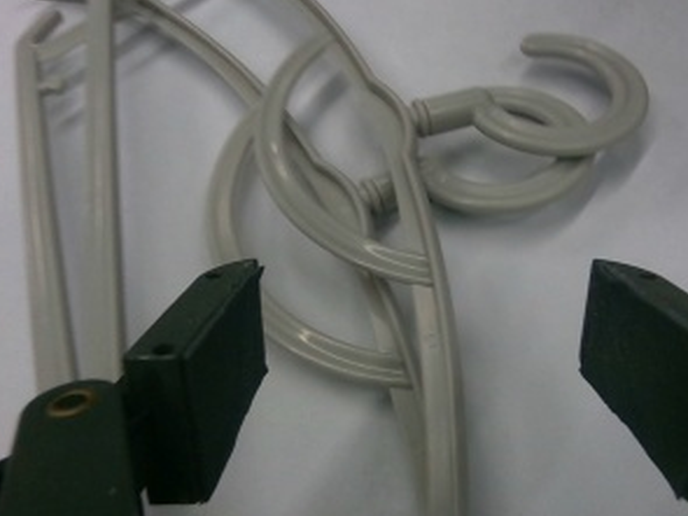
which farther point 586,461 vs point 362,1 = point 362,1
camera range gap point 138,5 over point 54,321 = 70 mm
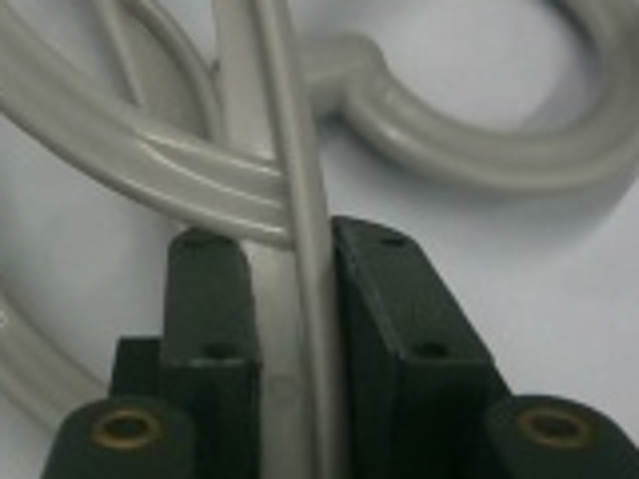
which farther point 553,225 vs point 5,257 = point 553,225
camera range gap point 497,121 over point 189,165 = 69 mm
